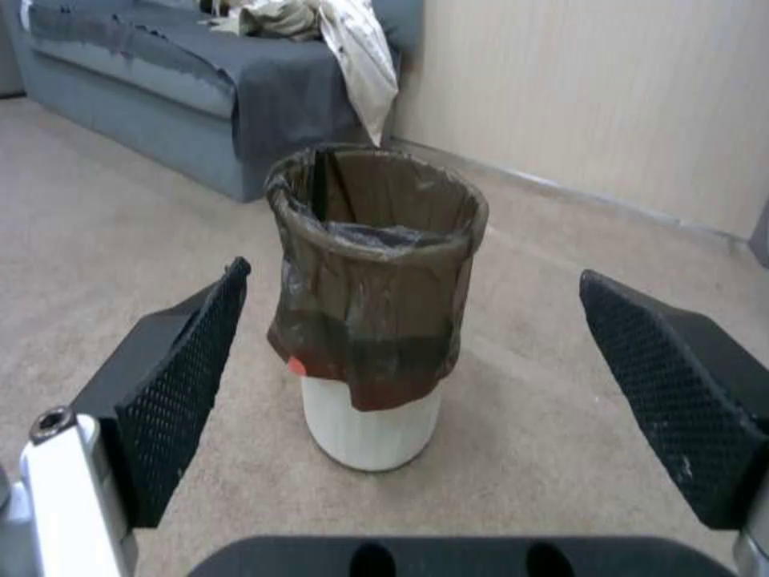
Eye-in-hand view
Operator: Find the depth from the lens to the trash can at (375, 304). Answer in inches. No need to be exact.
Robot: About 15 in.
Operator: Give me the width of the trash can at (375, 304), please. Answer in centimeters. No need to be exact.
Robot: About 20 cm.
